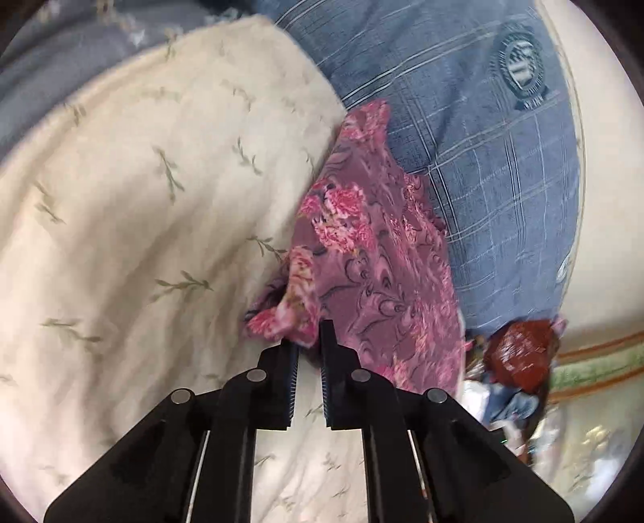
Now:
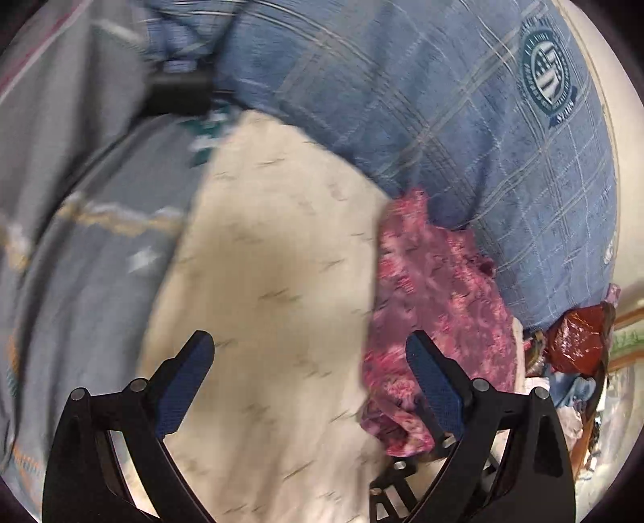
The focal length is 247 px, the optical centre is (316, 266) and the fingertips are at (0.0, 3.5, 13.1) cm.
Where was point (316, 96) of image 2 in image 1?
[316, 19]
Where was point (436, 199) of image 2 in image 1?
[397, 135]
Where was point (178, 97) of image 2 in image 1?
out of view
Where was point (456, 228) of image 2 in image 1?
[413, 172]
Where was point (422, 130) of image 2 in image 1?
[396, 66]
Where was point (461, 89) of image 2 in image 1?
[437, 47]
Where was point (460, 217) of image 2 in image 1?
[418, 162]
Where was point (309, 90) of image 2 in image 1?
[312, 15]
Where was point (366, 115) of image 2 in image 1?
[352, 42]
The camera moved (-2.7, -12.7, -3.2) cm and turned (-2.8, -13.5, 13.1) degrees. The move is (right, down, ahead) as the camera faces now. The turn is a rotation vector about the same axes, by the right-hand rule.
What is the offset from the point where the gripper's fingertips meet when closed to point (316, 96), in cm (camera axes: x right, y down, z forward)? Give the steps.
Same point in image 1: (316, 19)
Lens distortion: too large to triangulate
Depth ≈ 19.7 cm
Right of the camera ≈ 0.0 cm
Down from the camera ≈ -16.4 cm
From the fingertips = (right, down, depth) − fingertips = (0.0, -16.4, 19.7) − (0.0, 3.5, 13.1) = (0.0, -19.9, 6.6) cm
Would the fingertips close on that exact spot? no
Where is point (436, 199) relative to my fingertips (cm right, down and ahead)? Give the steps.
Same point in image 1: (397, 135)
Lens distortion: too large to triangulate
Depth ≈ 26.7 cm
Right of the camera ≈ 14.6 cm
Down from the camera ≈ -8.2 cm
From the fingertips = (right, down, depth) − fingertips = (14.6, -8.2, 26.7) − (0.0, 3.5, 13.1) = (14.6, -11.7, 13.6) cm
Would the fingertips close on that exact spot? no
